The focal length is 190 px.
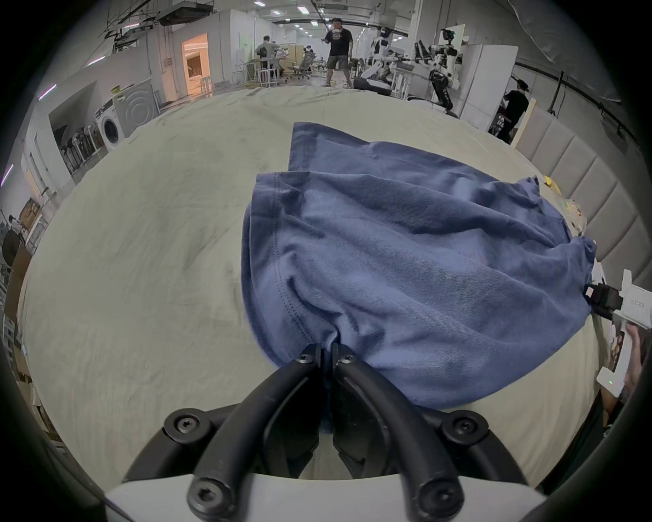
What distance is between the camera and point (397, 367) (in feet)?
0.29

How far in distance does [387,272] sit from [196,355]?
0.403 ft

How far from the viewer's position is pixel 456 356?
0.08 m

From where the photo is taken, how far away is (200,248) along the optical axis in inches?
4.80

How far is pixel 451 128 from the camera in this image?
1.360 ft

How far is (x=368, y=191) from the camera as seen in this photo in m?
0.14

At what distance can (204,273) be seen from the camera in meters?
0.11

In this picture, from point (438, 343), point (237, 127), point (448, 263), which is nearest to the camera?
point (438, 343)

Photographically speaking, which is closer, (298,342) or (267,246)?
(298,342)

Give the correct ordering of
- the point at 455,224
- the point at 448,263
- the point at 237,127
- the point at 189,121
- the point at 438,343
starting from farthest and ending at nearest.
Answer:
1. the point at 189,121
2. the point at 237,127
3. the point at 455,224
4. the point at 448,263
5. the point at 438,343

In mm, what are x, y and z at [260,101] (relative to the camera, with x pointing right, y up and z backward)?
(-173, 422, -373)

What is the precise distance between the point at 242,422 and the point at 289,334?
0.06 metres

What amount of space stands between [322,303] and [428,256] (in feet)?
0.25

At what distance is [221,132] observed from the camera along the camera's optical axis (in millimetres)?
241

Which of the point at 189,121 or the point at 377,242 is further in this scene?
the point at 189,121

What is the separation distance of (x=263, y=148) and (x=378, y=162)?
0.14m

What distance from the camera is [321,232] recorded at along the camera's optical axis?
13.0cm

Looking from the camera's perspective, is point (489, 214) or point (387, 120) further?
point (387, 120)

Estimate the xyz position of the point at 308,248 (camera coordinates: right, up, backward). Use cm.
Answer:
(-1.1, 0.8, -12.2)

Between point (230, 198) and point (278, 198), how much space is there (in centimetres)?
5.2

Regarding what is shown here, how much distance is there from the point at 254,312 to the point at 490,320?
15.4 cm

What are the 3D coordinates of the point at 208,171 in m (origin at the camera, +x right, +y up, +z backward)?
(-0.132, 0.101, -0.175)

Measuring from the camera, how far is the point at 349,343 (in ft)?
0.32
